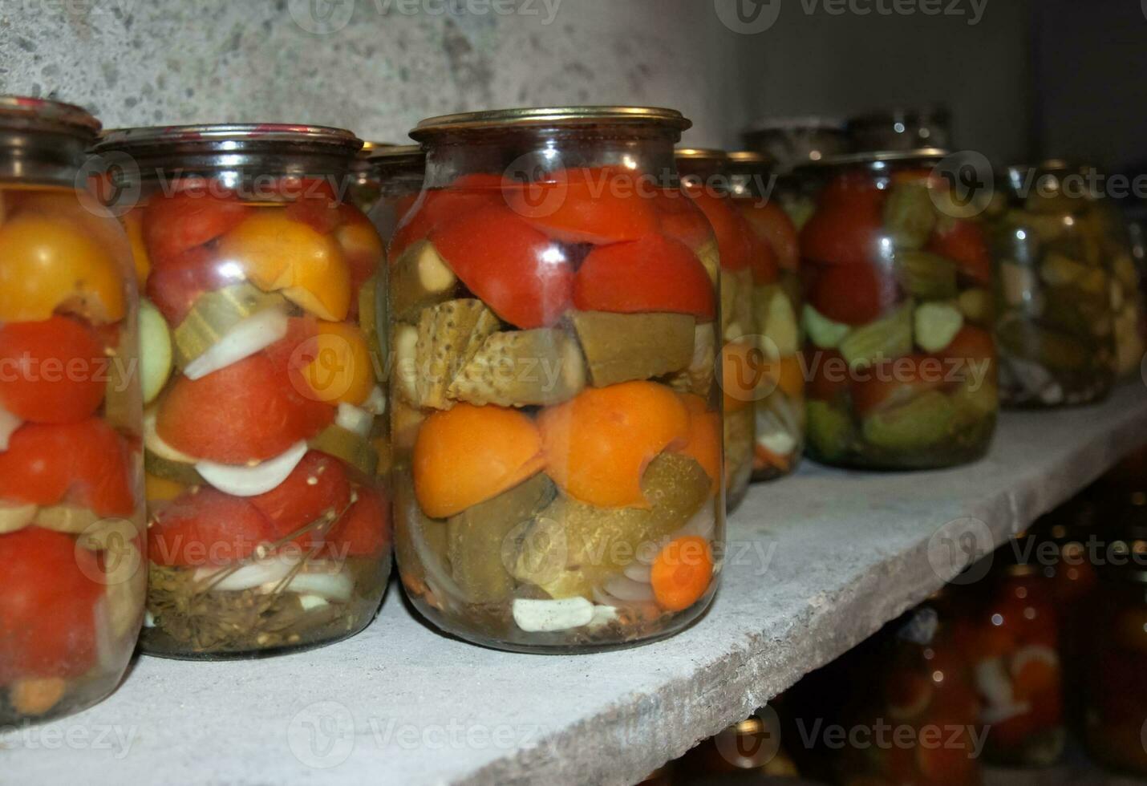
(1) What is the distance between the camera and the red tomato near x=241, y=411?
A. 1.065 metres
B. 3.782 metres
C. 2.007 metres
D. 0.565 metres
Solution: D.
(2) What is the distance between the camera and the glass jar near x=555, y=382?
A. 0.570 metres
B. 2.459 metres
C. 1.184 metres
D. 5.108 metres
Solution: A.
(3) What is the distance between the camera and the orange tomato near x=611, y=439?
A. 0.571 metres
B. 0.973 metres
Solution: A.
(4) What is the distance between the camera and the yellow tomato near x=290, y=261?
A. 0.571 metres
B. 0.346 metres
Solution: A.
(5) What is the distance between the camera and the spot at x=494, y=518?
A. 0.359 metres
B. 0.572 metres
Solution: B.
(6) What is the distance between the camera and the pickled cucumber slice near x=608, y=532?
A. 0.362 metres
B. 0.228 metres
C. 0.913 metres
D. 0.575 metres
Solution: D.
